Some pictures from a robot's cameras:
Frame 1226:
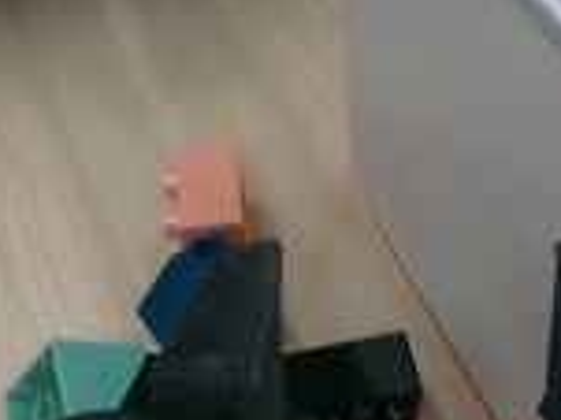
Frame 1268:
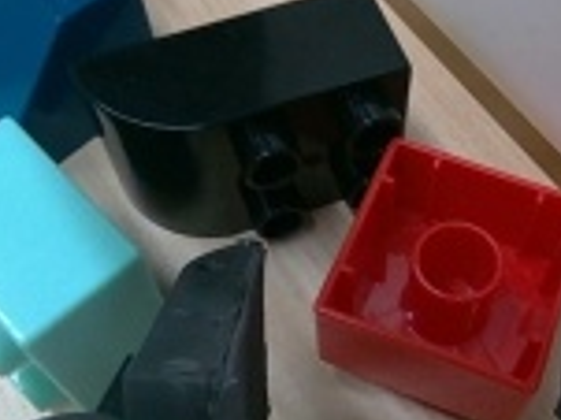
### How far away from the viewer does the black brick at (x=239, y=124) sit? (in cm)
11.8

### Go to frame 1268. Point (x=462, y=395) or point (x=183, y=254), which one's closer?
point (x=462, y=395)

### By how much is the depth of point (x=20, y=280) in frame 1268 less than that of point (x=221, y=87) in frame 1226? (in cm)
21.6

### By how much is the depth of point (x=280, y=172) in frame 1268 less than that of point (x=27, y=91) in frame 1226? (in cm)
19.9

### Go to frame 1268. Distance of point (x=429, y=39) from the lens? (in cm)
16.1

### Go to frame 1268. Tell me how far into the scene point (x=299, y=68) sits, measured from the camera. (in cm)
12.1

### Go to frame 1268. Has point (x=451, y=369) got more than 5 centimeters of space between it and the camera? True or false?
True.

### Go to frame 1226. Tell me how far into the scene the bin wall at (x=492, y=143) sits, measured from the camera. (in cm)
15.7

